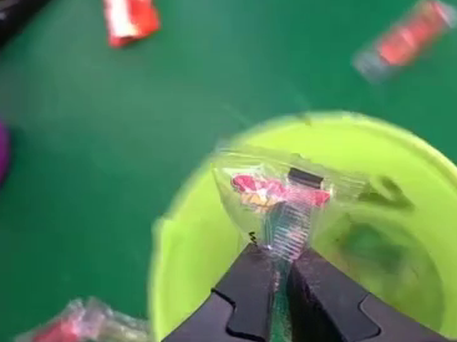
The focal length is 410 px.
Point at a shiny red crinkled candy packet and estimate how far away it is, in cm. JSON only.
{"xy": [132, 16], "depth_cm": 40.2}
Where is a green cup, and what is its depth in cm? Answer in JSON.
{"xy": [417, 241], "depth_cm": 24.8}
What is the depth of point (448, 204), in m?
0.169
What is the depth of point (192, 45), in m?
0.377
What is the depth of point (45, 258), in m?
0.381
